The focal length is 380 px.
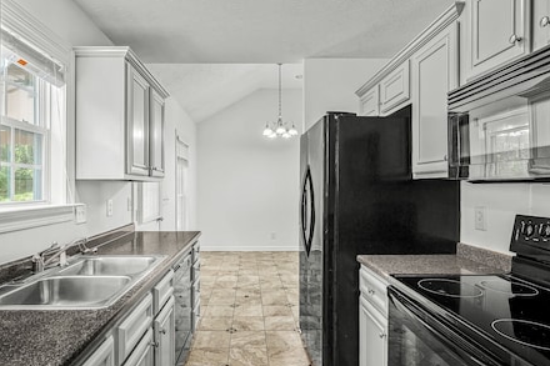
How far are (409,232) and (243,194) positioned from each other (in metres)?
5.39

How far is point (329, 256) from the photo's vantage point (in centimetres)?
223

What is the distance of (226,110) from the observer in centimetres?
743

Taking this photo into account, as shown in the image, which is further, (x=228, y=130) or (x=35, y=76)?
(x=228, y=130)

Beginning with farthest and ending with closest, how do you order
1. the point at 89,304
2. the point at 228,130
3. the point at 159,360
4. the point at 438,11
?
1. the point at 228,130
2. the point at 438,11
3. the point at 159,360
4. the point at 89,304

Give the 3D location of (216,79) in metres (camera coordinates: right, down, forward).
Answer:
(-0.82, -1.43, 5.25)

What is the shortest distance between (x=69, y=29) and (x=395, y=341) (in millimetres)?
2391

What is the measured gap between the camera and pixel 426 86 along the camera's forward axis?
6.85 feet

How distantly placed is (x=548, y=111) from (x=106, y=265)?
2077 millimetres

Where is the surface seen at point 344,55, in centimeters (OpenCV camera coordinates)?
(59, -111, 339)

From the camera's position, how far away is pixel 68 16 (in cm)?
217

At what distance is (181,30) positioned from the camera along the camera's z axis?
2.71m

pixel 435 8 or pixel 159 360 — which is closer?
pixel 159 360

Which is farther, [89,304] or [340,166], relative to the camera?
[340,166]

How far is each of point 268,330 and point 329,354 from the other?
116 cm

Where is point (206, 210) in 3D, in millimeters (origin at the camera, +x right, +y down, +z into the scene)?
(-1358, 547, 7372)

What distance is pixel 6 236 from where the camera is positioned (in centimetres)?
155

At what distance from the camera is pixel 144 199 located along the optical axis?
4.00m

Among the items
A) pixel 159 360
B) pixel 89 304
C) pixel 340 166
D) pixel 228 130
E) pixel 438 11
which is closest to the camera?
pixel 89 304

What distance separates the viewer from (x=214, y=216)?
7.38 metres

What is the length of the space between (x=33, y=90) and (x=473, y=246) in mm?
2549

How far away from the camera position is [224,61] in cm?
351

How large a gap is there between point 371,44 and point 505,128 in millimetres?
1942
